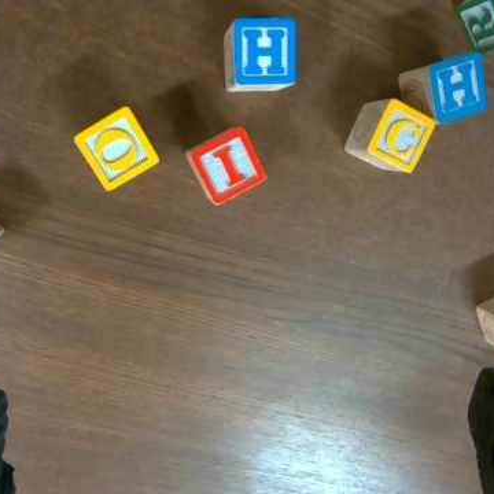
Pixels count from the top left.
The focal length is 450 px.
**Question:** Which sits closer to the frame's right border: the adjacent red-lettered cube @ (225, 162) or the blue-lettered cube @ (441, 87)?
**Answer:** the blue-lettered cube

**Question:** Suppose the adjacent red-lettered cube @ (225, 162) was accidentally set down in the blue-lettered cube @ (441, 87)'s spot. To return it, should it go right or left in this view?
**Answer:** left

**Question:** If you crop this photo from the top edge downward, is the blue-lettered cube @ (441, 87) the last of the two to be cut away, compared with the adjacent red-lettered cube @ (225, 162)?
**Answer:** no

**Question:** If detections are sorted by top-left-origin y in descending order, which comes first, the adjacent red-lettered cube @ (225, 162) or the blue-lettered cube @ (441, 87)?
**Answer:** the adjacent red-lettered cube

